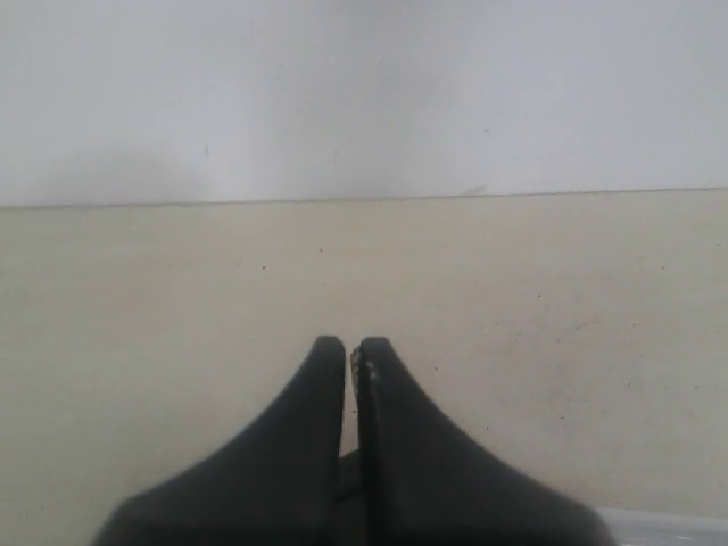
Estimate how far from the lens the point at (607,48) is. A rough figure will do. 40 centimeters or so.
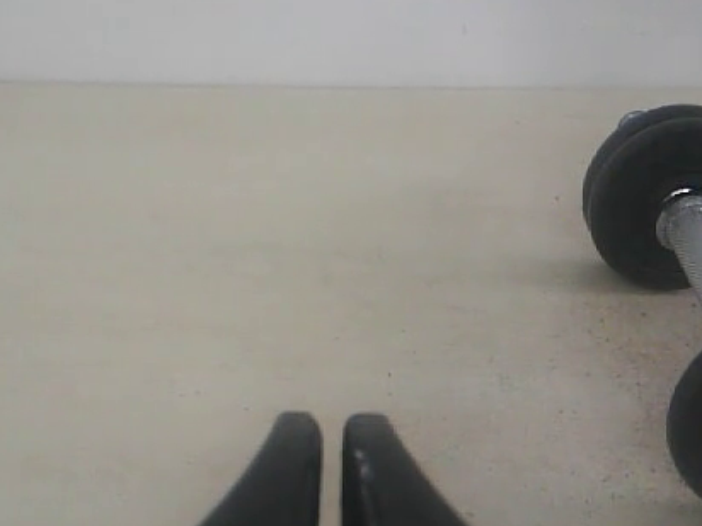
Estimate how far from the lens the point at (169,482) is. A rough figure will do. 32 centimeters or so.
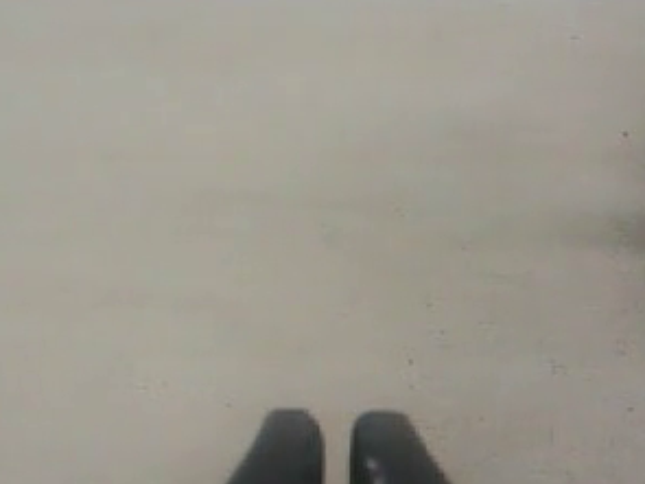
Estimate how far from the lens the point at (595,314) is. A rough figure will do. 39 centimeters or so.
